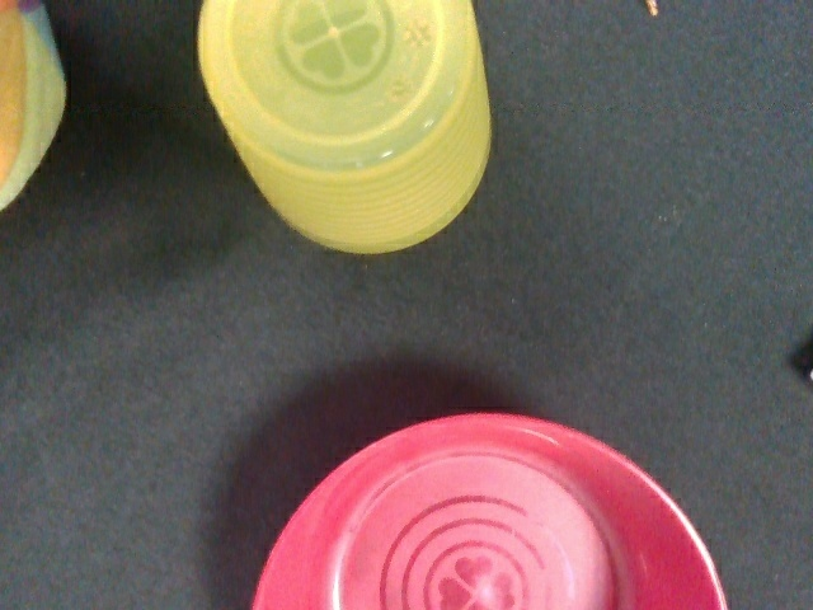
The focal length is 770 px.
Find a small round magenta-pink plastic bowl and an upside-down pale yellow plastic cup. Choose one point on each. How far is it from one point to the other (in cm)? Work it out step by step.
Small round magenta-pink plastic bowl: at (488, 520), depth ~ 22.9 cm
Upside-down pale yellow plastic cup: at (349, 116), depth ~ 15.3 cm
Difference in the image plane ~ 10.7 cm
Depth difference = 22.9 - 15.3 = 7.6 cm
Straight-line distance = sqrt(difference in the image plane**2 + depth difference**2) = sqrt(10.7**2 + 7.6**2) = 13.1 cm
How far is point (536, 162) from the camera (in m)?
0.235
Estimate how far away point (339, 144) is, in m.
0.154
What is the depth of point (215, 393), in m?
0.235
